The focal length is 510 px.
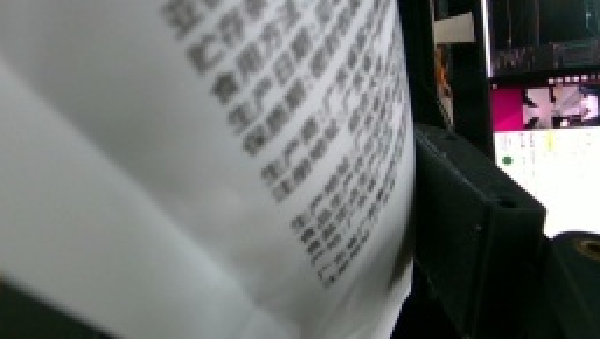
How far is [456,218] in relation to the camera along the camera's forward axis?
0.281ft

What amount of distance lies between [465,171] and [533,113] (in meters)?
2.058

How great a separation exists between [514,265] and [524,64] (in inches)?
78.00

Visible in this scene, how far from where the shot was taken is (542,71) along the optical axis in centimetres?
186.6

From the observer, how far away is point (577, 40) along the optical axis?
5.908ft

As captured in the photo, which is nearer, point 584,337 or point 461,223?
point 584,337

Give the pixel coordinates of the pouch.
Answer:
[106, 85]

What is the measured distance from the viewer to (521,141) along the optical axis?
2.008 metres

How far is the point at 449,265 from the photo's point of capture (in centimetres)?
8.9

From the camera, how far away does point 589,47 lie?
1.803m

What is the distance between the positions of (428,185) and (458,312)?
0.071 ft

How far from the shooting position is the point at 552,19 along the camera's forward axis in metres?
1.788

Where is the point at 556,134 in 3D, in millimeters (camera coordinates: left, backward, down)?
(-944, -1971, -134)

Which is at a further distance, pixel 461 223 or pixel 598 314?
pixel 461 223

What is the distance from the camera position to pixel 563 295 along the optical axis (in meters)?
0.069

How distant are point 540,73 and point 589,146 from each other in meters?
0.335

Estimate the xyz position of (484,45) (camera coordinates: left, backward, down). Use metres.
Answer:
(-0.661, -1.875, -0.450)
